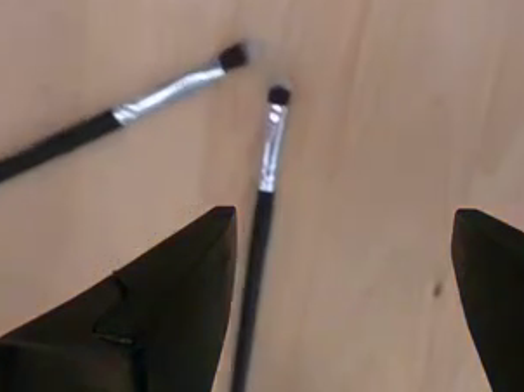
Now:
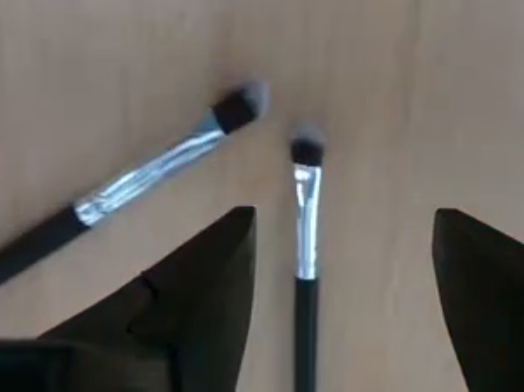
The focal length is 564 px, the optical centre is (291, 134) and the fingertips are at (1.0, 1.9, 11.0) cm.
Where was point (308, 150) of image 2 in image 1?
[281, 93]
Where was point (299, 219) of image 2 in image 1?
[267, 143]
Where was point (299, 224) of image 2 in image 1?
[266, 147]
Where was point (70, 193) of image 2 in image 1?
[111, 100]
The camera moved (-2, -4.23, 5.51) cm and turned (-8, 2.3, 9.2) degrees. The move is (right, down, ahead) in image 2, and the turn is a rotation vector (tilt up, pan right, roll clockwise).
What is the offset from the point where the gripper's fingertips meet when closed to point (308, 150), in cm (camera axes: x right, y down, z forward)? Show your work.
In image 1: (281, 93)
Lens distortion: small
Corrected for the turn = (281, 93) rotated by (8, -2.3, -9.2) degrees = (245, 17)
Shift in y = 17 - 150 = -133 px
Pixels from centre = 17 - 134 = -117 px
Depth = (focal length * move down - pixels from centre * move ahead) / shift = (564 * (-4.23) - (-117) * 5.51) / (-133) = (-2385.72 - (-644.67)) / (-133) = -1741.05 / (-133) = 13.1 cm
Right of the camera = (x - centre x) * depth / focal length = (308 - 291) * 13.1 / 564 = 0.4 cm
Down from the camera = (y - centre y) * depth / focal length = (150 - 134) * 13.1 / 564 = 0.4 cm
Offset = (right, down, depth) - fingertips = (0.4, 0.4, 13.1) - (1.0, 1.9, 11.0) = (-0.6, -1.5, 2.1) cm
Would closing now pinch that exact spot? no
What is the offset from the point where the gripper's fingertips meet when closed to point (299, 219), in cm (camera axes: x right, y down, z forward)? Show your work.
In image 1: (267, 143)
Lens distortion: small
Corrected for the turn = (267, 143) rotated by (8, -2.3, -9.2) degrees = (239, 70)
Shift in y = 70 - 219 = -149 px
Pixels from centre = 70 - 134 = -64 px
Depth = (focal length * move down - pixels from centre * move ahead) / shift = (564 * (-4.23) - (-64) * 5.51) / (-149) = (-2385.72 - (-352.64)) / (-149) = -2033.08 / (-149) = 13.6 cm
Right of the camera = (x - centre x) * depth / focal length = (299 - 291) * 13.6 / 564 = 0.2 cm
Down from the camera = (y - centre y) * depth / focal length = (219 - 134) * 13.6 / 564 = 2.0 cm
Offset = (right, down, depth) - fingertips = (0.2, 2.0, 13.6) - (1.0, 1.9, 11.0) = (-0.8, 0.1, 2.6) cm
Would closing now pinch that exact spot? no
